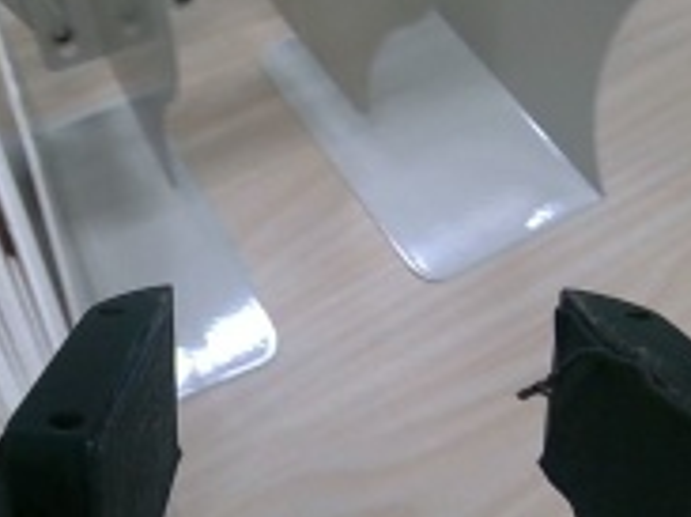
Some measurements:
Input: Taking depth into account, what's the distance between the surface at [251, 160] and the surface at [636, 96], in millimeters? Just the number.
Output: 168
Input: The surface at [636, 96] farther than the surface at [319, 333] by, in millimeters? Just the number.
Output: 70
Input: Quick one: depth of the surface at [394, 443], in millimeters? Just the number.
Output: 272
